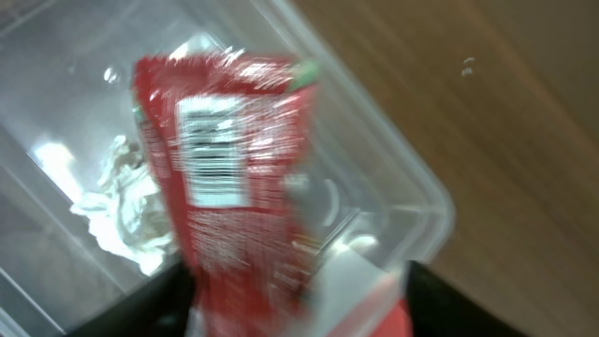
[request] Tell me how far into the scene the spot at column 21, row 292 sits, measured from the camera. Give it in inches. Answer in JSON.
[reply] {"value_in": 8.4}
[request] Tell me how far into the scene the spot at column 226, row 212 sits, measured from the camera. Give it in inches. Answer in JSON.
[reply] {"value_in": 3.1}
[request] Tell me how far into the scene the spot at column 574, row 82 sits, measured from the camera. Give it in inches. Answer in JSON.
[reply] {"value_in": 11.4}
